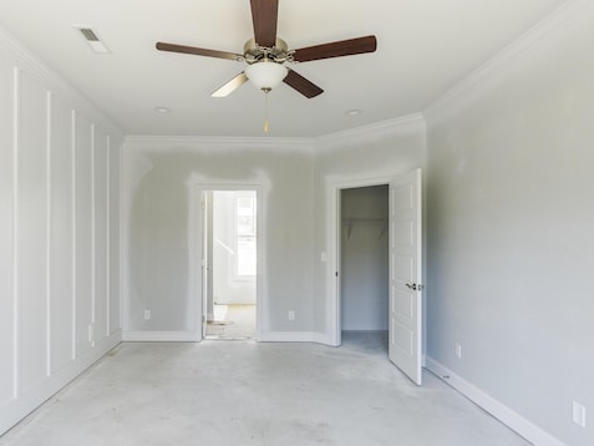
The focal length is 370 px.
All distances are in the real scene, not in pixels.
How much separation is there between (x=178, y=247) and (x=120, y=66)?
8.14 ft

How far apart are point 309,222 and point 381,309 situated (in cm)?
174

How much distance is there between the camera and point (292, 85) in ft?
8.16

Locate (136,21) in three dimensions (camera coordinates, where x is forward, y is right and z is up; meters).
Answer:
(2.21, -0.98, 1.22)

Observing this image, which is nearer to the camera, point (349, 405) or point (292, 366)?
point (349, 405)

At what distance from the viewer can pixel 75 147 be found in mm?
3324

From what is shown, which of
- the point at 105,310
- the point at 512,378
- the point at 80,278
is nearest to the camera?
the point at 512,378

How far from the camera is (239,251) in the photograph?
24.7 ft

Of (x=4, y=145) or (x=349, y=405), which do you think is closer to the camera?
(x=4, y=145)

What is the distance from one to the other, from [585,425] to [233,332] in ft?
13.2

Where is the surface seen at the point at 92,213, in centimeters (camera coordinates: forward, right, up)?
(370, -214, 10)

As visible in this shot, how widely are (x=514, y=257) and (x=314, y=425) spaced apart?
185 cm

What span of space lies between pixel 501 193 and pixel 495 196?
71mm

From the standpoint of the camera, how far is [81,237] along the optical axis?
3.44m

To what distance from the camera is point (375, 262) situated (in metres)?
5.53

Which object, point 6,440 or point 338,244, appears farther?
point 338,244

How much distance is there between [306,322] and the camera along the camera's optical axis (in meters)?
4.88

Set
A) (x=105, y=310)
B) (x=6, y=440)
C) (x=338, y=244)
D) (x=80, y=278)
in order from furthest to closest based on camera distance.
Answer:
(x=338, y=244)
(x=105, y=310)
(x=80, y=278)
(x=6, y=440)

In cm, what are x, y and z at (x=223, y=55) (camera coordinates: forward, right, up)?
(208, -42, 93)

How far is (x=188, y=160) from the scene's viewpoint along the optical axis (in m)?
4.78

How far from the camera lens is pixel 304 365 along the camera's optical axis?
3.92 metres

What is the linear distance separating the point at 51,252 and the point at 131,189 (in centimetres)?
191

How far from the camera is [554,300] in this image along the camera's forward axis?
241 centimetres
